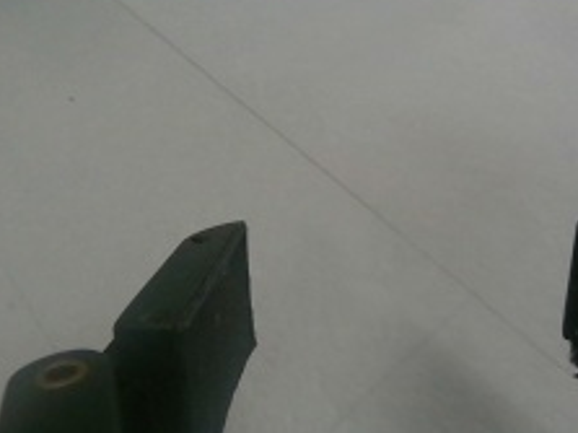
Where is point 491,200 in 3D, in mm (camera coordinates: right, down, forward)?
(62, -5, 167)

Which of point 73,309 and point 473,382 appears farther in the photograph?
point 73,309

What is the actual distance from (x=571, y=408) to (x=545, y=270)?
0.039m

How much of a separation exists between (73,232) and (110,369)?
0.124 metres

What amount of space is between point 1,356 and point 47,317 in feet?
0.049

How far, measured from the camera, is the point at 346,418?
137 millimetres

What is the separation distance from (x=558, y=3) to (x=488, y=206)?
0.360 feet

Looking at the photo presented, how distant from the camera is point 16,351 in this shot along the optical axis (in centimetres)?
16.3

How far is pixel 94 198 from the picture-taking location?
0.629 feet

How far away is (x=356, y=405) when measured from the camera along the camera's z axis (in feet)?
0.452

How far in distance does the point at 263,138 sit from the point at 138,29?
8.6cm

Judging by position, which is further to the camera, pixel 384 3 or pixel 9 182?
pixel 384 3

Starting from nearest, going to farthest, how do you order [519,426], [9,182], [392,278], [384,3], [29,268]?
[519,426] < [392,278] < [29,268] < [9,182] < [384,3]

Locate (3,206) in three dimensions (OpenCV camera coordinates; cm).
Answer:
(-9.1, -0.3, 19.5)

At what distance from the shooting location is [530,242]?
15.7 cm

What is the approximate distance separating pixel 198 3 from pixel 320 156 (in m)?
0.106

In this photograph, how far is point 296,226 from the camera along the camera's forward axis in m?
0.173

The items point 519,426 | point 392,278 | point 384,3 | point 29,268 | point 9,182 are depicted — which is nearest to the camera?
point 519,426

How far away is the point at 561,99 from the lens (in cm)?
18.8

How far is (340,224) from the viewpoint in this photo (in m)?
0.171

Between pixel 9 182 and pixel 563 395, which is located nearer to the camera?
pixel 563 395

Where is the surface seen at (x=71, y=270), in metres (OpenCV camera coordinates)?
(-0.064, 0.016, 0.176)

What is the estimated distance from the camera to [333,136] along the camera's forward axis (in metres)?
0.193
